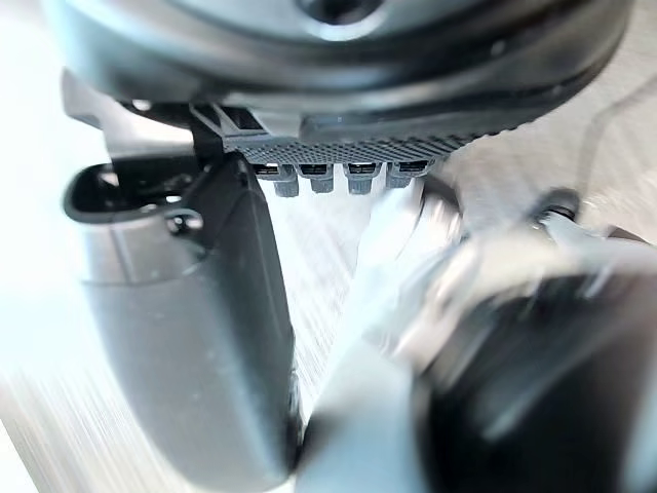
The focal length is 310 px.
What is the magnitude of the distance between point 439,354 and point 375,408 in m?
0.035

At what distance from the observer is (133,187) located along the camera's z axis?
5.2 centimetres

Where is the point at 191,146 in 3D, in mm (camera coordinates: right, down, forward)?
(-23, -17, 51)

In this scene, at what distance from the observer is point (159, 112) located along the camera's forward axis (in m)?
0.050

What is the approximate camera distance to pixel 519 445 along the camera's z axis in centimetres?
7.7

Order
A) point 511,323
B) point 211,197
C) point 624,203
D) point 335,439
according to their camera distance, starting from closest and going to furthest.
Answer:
point 211,197 < point 335,439 < point 511,323 < point 624,203

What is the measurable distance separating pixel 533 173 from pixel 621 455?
586 mm

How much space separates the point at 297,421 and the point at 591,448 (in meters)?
0.072

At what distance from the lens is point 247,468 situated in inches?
2.70

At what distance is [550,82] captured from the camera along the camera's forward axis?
0.148 feet

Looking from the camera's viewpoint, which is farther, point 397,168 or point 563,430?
point 397,168

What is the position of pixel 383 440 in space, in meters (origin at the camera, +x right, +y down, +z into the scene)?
(0.011, 0.042, 0.070)

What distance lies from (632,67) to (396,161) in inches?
26.05

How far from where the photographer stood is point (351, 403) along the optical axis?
0.257 feet

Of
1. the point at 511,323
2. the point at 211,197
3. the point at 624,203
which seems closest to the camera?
the point at 211,197

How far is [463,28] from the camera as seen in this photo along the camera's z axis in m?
0.039

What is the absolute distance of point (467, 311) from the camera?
11.5 centimetres

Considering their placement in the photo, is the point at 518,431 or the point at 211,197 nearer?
the point at 211,197

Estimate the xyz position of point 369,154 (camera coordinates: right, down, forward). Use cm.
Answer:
(1.0, -2.7, 8.8)

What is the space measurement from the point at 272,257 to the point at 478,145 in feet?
1.959

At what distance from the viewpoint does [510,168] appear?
22.00 inches

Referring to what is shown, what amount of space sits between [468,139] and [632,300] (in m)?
0.099
